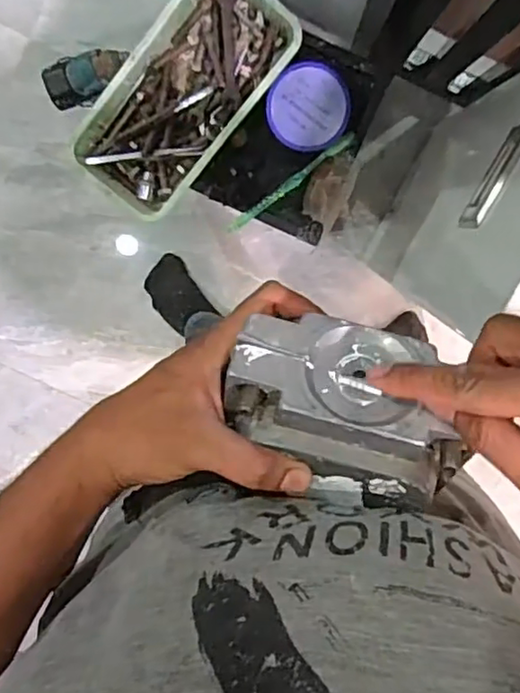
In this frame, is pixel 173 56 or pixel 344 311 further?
pixel 344 311

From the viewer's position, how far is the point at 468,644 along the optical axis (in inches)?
8.61

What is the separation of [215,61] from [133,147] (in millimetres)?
137

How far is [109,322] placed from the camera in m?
1.278

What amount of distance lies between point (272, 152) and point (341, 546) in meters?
0.617

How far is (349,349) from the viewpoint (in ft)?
1.025

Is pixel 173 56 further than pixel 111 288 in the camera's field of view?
No

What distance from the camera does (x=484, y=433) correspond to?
0.860 ft

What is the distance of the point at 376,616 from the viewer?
229mm

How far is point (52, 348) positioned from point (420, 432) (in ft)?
3.532

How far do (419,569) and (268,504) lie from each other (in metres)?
0.085

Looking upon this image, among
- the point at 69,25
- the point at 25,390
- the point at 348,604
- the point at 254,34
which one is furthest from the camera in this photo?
the point at 25,390

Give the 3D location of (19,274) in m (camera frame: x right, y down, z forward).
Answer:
(-0.472, -0.142, 1.238)

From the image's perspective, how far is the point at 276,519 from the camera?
29.5 centimetres

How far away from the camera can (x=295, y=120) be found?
700 mm

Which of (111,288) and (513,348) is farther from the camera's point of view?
(111,288)

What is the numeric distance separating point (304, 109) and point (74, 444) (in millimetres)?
507

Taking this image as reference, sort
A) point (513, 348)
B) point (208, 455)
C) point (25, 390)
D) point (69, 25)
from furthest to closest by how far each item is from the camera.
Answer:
point (25, 390) > point (69, 25) > point (208, 455) > point (513, 348)

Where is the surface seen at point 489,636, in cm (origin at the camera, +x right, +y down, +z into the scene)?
(8.4, 10.6, 22.4)

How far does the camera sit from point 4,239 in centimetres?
121.6

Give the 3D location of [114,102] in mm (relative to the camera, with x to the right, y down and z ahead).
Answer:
(-165, -277, 714)

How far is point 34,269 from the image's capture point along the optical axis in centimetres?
124.3

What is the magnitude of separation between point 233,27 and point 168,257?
0.554 m
